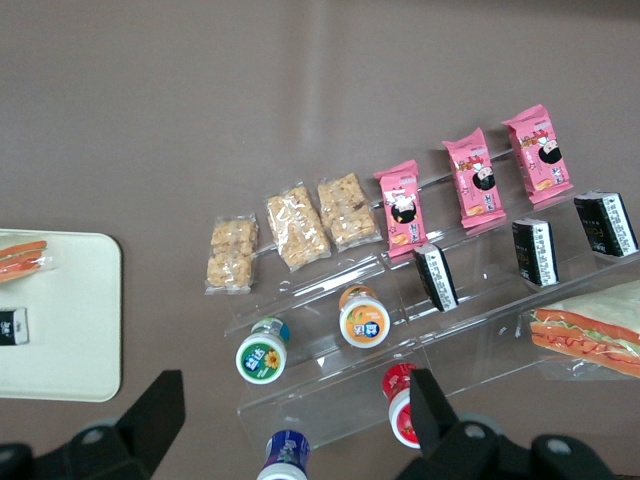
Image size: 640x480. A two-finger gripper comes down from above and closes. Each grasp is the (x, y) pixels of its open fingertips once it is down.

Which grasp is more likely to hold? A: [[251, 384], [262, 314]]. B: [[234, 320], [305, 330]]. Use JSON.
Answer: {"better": "A", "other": "slips"}

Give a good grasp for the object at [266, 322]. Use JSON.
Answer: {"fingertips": [[237, 336], [293, 365]]}

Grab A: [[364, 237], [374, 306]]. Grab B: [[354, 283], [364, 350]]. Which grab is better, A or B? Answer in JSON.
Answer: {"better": "B", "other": "finger_hits_object"}

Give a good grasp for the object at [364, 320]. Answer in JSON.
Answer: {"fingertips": [[332, 325], [394, 307]]}

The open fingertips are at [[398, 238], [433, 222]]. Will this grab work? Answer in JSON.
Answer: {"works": false, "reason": "misses"}

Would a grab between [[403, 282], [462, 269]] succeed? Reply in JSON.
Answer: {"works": true}

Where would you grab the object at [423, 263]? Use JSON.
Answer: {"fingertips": [[413, 283], [452, 269]]}

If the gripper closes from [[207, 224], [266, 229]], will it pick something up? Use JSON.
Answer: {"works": false, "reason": "off_balance"}

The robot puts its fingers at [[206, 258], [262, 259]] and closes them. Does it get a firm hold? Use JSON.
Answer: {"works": true}

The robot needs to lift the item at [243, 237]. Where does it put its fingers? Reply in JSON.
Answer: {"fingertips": [[206, 251], [263, 255]]}

